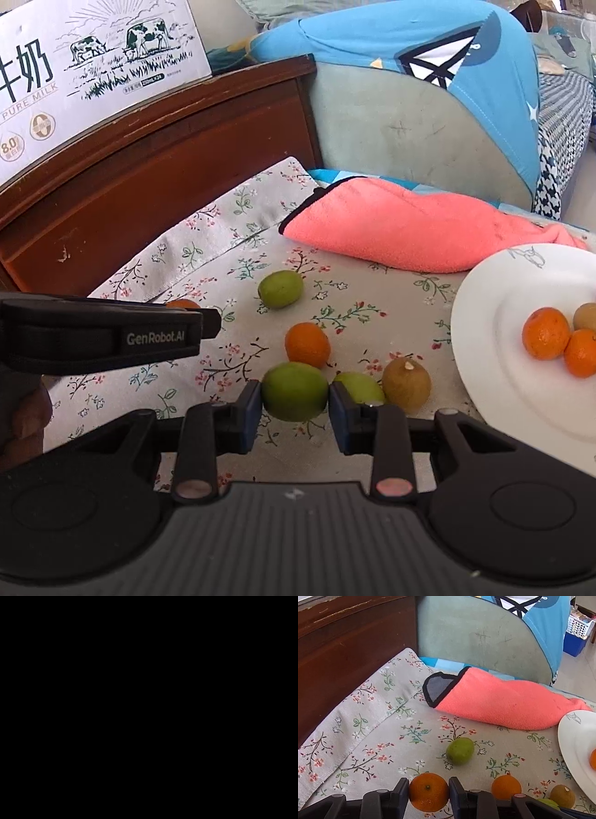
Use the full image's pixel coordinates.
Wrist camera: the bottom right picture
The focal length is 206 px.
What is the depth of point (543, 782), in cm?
21.5
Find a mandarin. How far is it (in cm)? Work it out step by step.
Position in the image: (429, 791)
Endpoints: (429, 772), (429, 812)
Size in the image = 812 - 772 = 40 px
Real size ≈ 2.8 cm
Depth = focal length * real size / size in the image = 206 * 2.8 / 40 = 14.4 cm
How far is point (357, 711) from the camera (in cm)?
27.4
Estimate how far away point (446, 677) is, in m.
0.321
